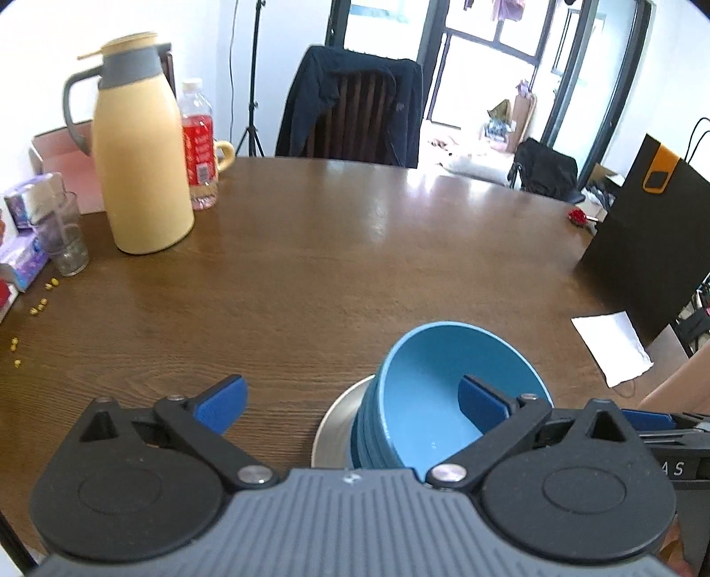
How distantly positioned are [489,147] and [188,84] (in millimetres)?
3688

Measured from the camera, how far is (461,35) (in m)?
2.593

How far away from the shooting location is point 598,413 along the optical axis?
7.5 cm

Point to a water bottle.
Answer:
(198, 147)

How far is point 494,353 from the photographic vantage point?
243mm

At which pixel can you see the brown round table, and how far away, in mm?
[311, 266], 456 mm

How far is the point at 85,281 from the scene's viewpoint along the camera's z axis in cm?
37.0

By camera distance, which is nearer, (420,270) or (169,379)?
(169,379)

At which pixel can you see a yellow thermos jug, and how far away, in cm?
[138, 156], 32.8 cm

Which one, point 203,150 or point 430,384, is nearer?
point 430,384

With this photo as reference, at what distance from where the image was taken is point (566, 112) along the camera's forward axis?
1.869 metres

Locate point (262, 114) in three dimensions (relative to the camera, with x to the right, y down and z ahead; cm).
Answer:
(-48.8, -98.8, 157.1)

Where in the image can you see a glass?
(67,240)

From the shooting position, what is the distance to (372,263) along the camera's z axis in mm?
483

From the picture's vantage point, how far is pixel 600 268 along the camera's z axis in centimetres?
56.4

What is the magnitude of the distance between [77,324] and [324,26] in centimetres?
189.8

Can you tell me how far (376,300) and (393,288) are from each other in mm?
38

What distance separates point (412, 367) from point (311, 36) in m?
1.908

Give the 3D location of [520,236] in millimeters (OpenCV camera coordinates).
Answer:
(352, -124, 624)

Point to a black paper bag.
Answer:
[652, 231]

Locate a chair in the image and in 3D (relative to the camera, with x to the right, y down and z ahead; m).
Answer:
(355, 116), at (0.014, -0.713, 1.180)

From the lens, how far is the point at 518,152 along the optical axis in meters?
1.870

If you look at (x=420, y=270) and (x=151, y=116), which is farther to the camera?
(x=420, y=270)
